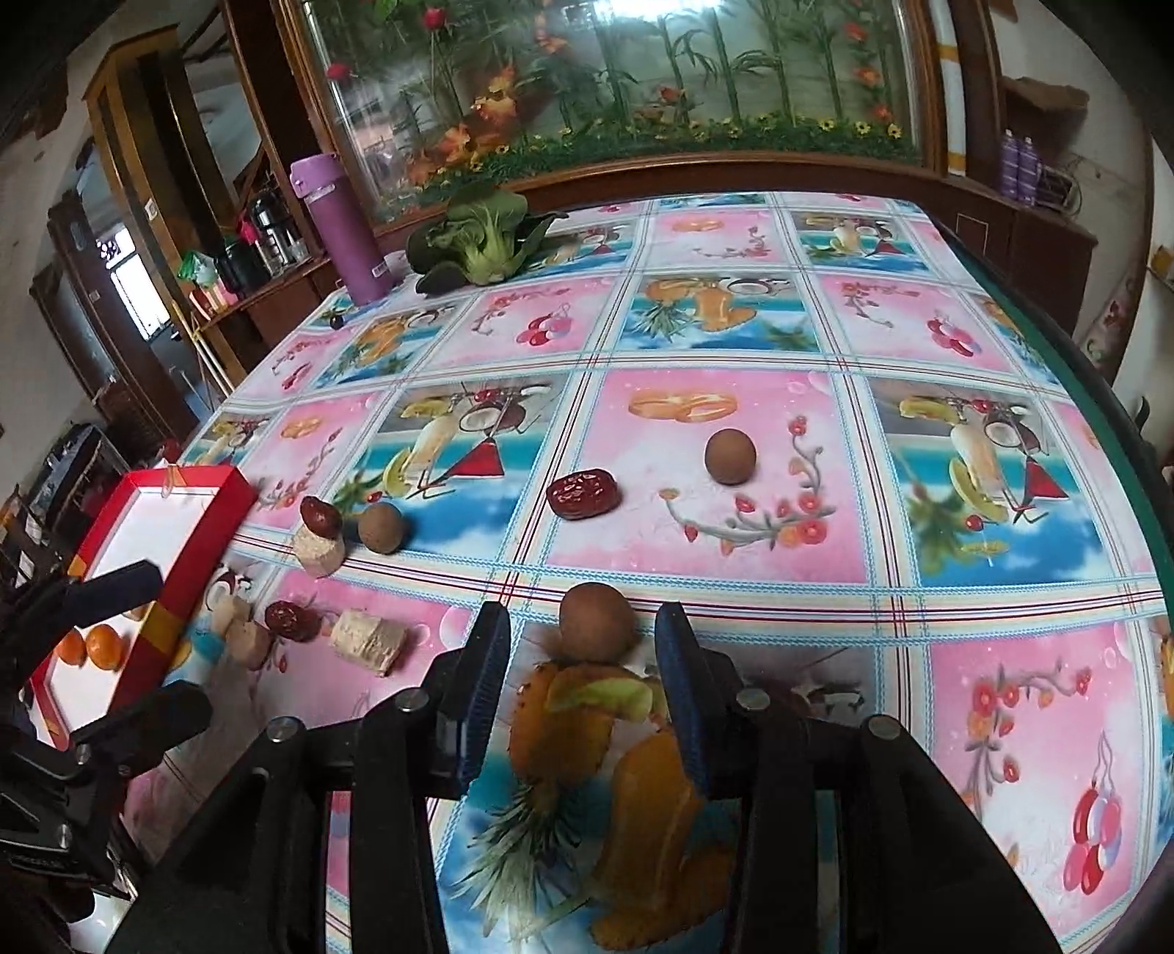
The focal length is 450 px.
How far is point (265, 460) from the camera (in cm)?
29.5
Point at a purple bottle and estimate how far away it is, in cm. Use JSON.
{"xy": [320, 180], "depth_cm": 36.7}
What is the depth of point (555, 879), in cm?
9.6
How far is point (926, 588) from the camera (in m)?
0.13
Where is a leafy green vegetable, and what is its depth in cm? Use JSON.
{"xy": [486, 236], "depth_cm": 36.9}
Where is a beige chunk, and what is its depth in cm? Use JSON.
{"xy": [368, 641], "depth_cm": 14.1}
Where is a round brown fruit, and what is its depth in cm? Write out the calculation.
Location: (596, 621)
Opposite edges: (559, 623), (636, 623)
Apparent span = 636 - 559 = 77 px
True span ≈ 2.3 cm
Depth = focal length × true span / apparent span = 450 × 2.3 / 77 = 13.4 cm
